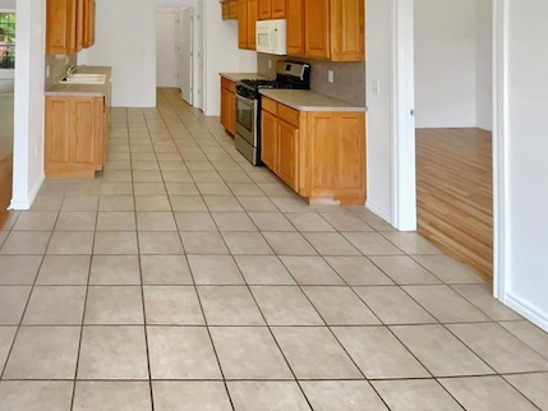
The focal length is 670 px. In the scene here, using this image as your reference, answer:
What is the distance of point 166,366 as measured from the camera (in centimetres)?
284

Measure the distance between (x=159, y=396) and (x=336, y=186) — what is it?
3.46 m

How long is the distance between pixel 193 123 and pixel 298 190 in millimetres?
5772

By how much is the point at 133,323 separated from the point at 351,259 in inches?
64.0

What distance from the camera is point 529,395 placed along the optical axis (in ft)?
8.69

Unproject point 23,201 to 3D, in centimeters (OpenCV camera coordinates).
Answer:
(-204, -4, 554)

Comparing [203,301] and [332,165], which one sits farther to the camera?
[332,165]

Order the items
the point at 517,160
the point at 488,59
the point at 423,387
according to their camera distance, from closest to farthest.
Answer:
the point at 423,387 → the point at 517,160 → the point at 488,59

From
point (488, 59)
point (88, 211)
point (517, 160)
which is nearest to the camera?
point (517, 160)

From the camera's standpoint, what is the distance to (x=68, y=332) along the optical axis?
3.15m

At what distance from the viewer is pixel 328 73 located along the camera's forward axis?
6.64 meters

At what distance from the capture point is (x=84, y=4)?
8356mm

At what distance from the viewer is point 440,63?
10584 millimetres

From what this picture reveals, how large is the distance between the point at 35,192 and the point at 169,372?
12.1ft

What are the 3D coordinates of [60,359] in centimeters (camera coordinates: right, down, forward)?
(-90, 65, 288)

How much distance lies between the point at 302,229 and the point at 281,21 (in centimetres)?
291

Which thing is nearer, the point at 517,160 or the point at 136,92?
the point at 517,160

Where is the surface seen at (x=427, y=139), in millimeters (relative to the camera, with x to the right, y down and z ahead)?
(2212, -950, 9645)

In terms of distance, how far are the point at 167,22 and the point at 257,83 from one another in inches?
457

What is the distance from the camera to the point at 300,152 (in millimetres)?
5732

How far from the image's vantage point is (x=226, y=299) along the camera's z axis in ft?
11.9

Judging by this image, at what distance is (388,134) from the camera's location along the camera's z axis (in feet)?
16.9

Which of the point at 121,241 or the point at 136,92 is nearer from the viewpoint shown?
the point at 121,241
